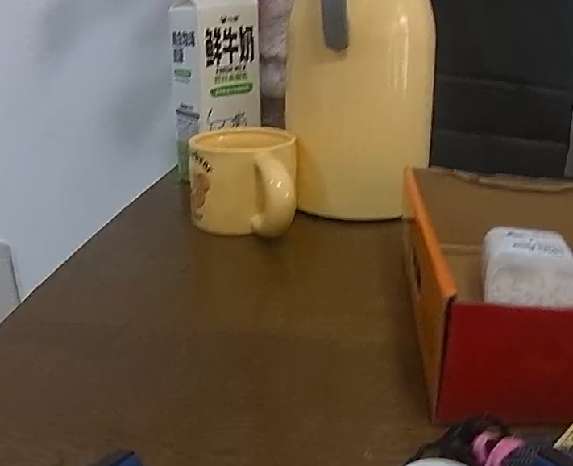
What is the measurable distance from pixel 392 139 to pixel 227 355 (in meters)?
0.275

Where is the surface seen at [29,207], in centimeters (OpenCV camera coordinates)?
(-41.8, -5.0, 91.9)

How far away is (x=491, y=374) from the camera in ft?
0.868

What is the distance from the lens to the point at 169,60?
79.9 cm

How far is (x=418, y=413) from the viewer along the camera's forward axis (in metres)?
0.293

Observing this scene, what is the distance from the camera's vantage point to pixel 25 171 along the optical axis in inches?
35.27

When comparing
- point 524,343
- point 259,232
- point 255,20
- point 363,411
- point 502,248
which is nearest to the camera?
point 524,343

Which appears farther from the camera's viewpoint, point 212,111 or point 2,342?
point 212,111

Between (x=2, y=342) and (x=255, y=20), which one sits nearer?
(x=2, y=342)

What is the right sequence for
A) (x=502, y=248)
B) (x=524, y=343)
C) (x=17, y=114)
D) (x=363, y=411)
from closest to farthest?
(x=524, y=343), (x=363, y=411), (x=502, y=248), (x=17, y=114)

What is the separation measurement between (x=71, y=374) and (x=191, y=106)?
369 millimetres

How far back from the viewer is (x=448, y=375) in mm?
268

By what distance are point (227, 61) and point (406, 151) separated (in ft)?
0.692

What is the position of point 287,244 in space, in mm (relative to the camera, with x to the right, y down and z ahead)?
(1, 10, 506)

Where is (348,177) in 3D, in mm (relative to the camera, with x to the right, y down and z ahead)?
(55, -50, 541)

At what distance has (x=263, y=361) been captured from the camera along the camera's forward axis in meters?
0.342

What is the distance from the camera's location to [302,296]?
16.51 inches

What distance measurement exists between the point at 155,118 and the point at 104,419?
0.602 metres

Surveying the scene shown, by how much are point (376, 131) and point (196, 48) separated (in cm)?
20.9

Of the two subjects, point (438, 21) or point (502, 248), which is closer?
point (502, 248)

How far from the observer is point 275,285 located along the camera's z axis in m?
0.435

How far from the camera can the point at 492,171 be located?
0.657 metres

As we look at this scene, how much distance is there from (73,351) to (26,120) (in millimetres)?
629
